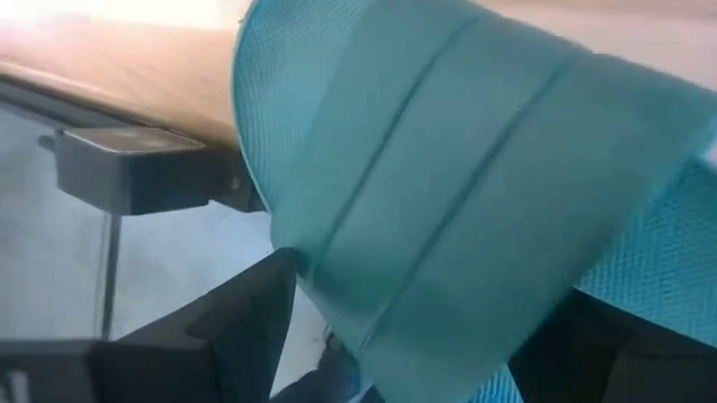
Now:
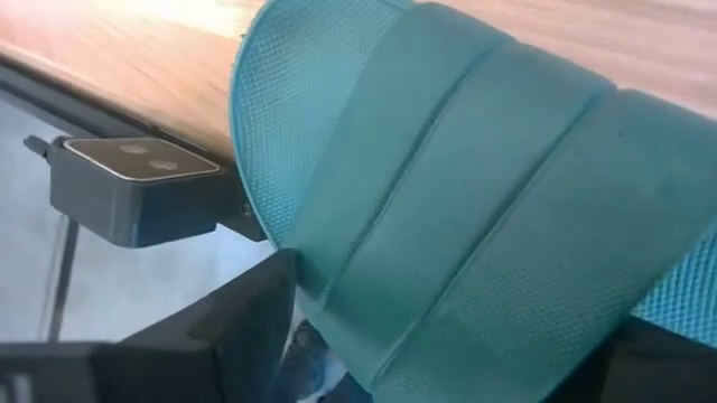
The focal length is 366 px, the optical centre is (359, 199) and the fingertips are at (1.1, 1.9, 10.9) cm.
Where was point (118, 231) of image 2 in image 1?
[114, 200]
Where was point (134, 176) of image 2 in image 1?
[124, 151]
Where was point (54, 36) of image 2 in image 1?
[56, 52]
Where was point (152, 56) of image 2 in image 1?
[146, 59]
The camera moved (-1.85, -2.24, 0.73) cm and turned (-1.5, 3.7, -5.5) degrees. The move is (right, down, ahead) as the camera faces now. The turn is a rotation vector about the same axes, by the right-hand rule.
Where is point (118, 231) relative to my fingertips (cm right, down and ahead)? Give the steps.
Same point in image 1: (114, 200)
Lens distortion: small
Corrected for the turn = (114, 200) rotated by (1.5, -3.7, 5.5) degrees = (79, 164)
Disparity in y = 164 - 231 = -67 px
Pixels from centre = 164 - 199 = -35 px
Depth = (focal length * move down - pixels from centre * move ahead) / disparity = (366 * (-2.24) - (-35) * 0.73) / (-67) = (-819.84 - (-25.55)) / (-67) = -794.29 / (-67) = 11.9 cm
Right of the camera = (x - centre x) * depth / focal length = (118 - 359) * 11.9 / 366 = -7.8 cm
Down from the camera = (y - centre y) * depth / focal length = (231 - 199) * 11.9 / 366 = 1.0 cm
Offset = (right, down, depth) - fingertips = (-7.8, 1.0, 11.9) - (1.1, 1.9, 10.9) = (-8.9, -0.9, 1.0) cm
Between the fingers? no
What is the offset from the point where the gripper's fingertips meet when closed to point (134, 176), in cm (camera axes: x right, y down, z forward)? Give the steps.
Same point in image 1: (124, 151)
Lens distortion: small
Corrected for the turn = (124, 151) rotated by (1.5, -3.7, 5.5) degrees = (94, 114)
Disparity in y = 114 - 176 = -62 px
Pixels from centre = 114 - 199 = -85 px
Depth = (focal length * move down - pixels from centre * move ahead) / disparity = (366 * (-2.24) - (-85) * 0.73) / (-62) = (-819.84 - (-62.05)) / (-62) = -757.79 / (-62) = 12.2 cm
Right of the camera = (x - centre x) * depth / focal length = (134 - 359) * 12.2 / 366 = -7.5 cm
Down from the camera = (y - centre y) * depth / focal length = (176 - 199) * 12.2 / 366 = -0.8 cm
Offset = (right, down, depth) - fingertips = (-7.5, -0.8, 12.2) - (1.1, 1.9, 10.9) = (-8.6, -2.7, 1.3) cm
Between the fingers? no
